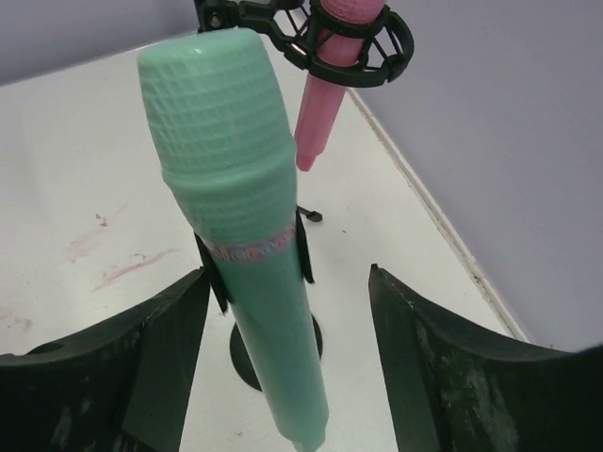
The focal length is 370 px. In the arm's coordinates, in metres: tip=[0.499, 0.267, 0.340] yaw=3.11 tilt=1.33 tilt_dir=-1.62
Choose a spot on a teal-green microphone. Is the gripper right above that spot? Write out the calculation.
Teal-green microphone: pixel (217, 115)
Going straight down, the gripper lands at: (289, 276)
Gap right in the picture ≈ -0.019 m
Gap up in the picture ≈ 0.018 m
Picture right, in the arm's axes = (cos(yaw), sin(yaw)) = (cos(3.11), sin(3.11)) = (-1.000, 0.032)
Picture up, in the arm's axes = (-sin(yaw), cos(yaw)) = (-0.032, -1.000)
Move = gap right × picture right + gap up × picture up = -0.019 × (-1.000, 0.032) + 0.018 × (-0.032, -1.000) = (0.018, -0.019) m
New position = tip + move = (0.499, 0.267) + (0.018, -0.019) = (0.517, 0.248) m
Length of the move = √(0.018² + (-0.019)²) = 0.026 m
Lined up (within 0.02 m)? 0.026 ≥ 0.02, so no
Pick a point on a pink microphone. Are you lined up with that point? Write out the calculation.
Pink microphone: pixel (323, 96)
Going straight down, the gripper lands at: (289, 276)
Gap right in the picture ≈ 0.028 m
Gap up in the picture ≈ 0.170 m
Picture right, in the arm's axes = (cos(yaw), sin(yaw)) = (cos(3.11), sin(3.11)) = (-1.000, 0.032)
Picture up, in the arm's axes = (-sin(yaw), cos(yaw)) = (-0.032, -1.000)
Move = gap right × picture right + gap up × picture up = 0.028 × (-1.000, 0.032) + 0.170 × (-0.032, -1.000) = (-0.033, -0.169) m
New position = tip + move = (0.499, 0.267) + (-0.033, -0.169) = (0.466, 0.098) m
Length of the move = √((-0.033)² + (-0.169)²) = 0.172 m
Lined up (within 0.02 m)? 0.172 ≥ 0.02, so no
